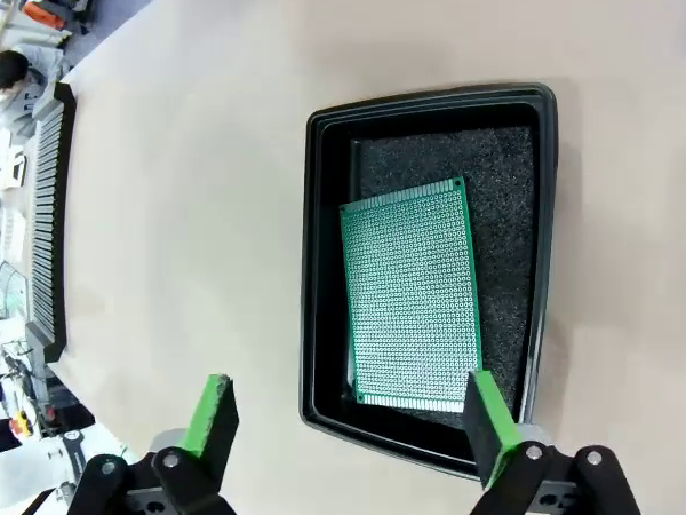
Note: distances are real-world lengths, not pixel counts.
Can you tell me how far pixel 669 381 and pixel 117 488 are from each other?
227 millimetres

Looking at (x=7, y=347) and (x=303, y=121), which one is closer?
(x=303, y=121)

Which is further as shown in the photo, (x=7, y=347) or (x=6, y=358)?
(x=6, y=358)

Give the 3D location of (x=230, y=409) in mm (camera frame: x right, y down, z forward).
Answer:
(-37, 50, 125)

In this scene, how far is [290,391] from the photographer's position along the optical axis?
0.948 ft

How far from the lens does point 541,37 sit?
0.596 feet

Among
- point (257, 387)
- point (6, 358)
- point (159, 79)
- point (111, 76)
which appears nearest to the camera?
point (257, 387)

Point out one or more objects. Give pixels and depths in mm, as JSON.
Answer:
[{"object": "PCB", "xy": [413, 299], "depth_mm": 217}, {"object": "black tray", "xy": [324, 271], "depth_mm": 234}]

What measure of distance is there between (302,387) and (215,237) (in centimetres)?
15.8

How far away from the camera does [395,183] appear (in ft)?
0.729

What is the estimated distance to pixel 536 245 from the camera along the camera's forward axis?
0.564ft

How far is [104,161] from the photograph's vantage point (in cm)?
47.6

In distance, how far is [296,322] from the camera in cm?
28.3

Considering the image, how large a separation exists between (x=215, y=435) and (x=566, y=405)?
0.172 metres

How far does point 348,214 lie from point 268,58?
157 mm

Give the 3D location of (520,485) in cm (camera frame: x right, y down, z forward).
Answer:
(4.2, 5.3, 8.0)

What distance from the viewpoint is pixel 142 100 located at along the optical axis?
1.367 feet

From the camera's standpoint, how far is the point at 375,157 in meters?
0.229
